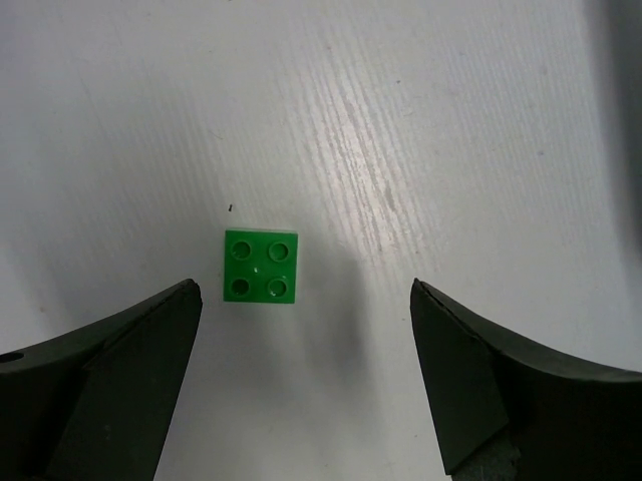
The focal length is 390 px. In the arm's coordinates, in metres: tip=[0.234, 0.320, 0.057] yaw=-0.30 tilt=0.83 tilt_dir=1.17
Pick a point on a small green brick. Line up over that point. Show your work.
Small green brick: at (259, 256)
Where the gripper would land: (299, 277)
Gap right in the image: about -0.018 m
Gap up in the image: about 0.011 m
Image right, in the arm's axes = (cos(yaw), sin(yaw)) = (cos(-0.30), sin(-0.30)) = (0.955, -0.296)
Image up, in the arm's axes = (-sin(yaw), cos(yaw)) = (0.296, 0.955)
Move = gap right * image right + gap up * image up = -0.018 * (0.955, -0.296) + 0.011 * (0.296, 0.955) = (-0.014, 0.016) m
Goal = tip + move = (0.234, 0.320) + (-0.014, 0.016) = (0.220, 0.336) m
Distance to move = sqrt((-0.014)^2 + 0.016^2) = 0.021 m
Lined up before moving (within 0.02 m)? 0.021 >= 0.02, so no
